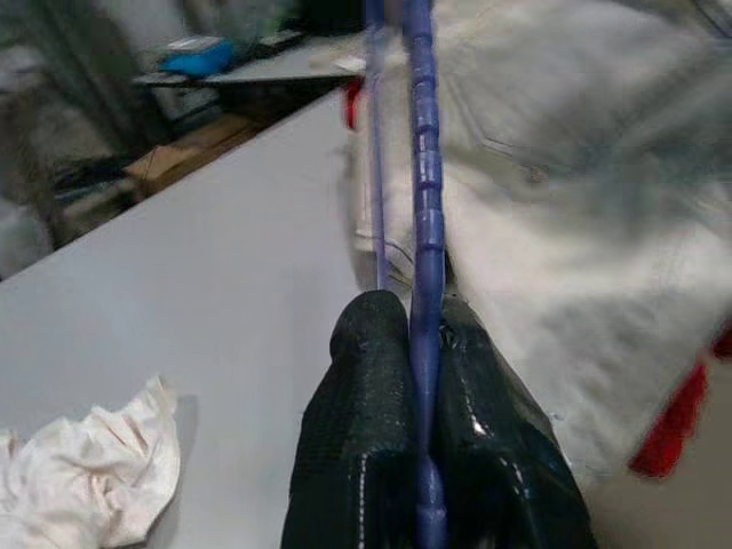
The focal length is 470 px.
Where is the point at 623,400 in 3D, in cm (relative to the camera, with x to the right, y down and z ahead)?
(13.3, 6.3, 24.4)

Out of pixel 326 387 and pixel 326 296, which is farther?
pixel 326 296

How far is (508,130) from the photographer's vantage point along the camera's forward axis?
1.073 ft

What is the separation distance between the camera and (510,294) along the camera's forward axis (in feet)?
0.892

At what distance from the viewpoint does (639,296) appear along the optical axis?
0.819 feet

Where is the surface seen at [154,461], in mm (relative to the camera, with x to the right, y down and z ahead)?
(-147, 123, 316)

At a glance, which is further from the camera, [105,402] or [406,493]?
[105,402]

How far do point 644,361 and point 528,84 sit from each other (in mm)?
198

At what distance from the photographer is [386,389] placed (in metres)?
0.064

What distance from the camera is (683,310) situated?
242mm

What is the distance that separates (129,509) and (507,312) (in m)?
0.260

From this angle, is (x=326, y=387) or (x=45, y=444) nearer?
(x=326, y=387)

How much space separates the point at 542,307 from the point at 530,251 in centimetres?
5.2

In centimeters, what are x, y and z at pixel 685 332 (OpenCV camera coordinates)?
(16.2, 2.6, 23.8)

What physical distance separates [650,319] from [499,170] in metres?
0.146

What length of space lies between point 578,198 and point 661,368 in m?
0.126

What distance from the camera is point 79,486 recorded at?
0.294m

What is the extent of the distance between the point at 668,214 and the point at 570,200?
0.059 m

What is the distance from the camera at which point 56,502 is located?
28.3 cm

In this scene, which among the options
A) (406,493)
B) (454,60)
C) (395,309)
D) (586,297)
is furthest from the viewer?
(454,60)

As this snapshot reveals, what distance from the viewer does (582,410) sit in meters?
0.243

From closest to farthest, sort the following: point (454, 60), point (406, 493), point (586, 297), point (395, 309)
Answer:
point (406, 493), point (395, 309), point (586, 297), point (454, 60)

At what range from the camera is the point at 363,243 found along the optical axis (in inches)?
16.54
